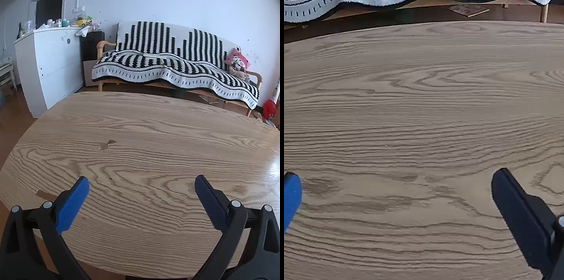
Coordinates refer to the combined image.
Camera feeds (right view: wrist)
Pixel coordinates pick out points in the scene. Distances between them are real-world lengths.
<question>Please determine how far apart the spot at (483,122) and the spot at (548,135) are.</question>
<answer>I'd say 0.085 m.</answer>
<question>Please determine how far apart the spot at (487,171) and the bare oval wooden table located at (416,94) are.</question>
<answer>I'd say 0.148 m.</answer>
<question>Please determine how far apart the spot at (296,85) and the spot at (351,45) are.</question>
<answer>I'd say 0.141 m.</answer>
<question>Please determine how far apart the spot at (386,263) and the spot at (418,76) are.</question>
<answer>I'd say 0.264 m.</answer>
